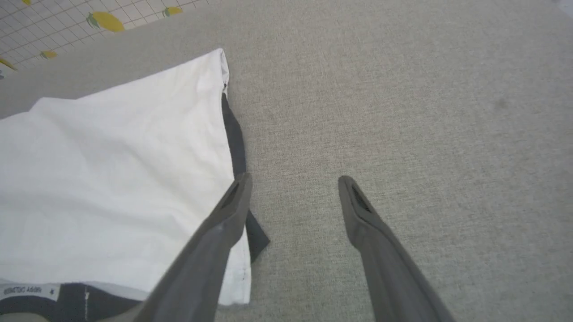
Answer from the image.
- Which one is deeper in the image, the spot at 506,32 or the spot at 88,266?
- The spot at 506,32.
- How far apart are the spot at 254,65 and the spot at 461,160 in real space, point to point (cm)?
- 19.1 centimeters.
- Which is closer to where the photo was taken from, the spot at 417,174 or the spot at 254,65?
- The spot at 417,174.
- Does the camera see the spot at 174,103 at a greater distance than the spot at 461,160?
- Yes.
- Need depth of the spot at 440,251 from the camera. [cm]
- 12.0 centimeters.
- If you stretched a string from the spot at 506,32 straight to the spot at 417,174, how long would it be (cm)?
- 16.9 centimeters.
